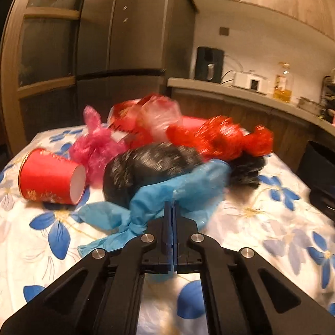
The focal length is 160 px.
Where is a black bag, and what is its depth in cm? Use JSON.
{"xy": [147, 167], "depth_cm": 14.5}
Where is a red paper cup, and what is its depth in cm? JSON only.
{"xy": [51, 177], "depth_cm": 14.6}
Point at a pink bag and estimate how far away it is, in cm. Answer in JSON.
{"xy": [95, 149], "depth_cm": 19.6}
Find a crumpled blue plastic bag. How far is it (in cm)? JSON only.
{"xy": [172, 190], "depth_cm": 12.3}
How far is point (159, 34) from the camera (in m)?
0.621
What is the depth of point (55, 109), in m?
0.928
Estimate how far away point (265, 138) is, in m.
0.174
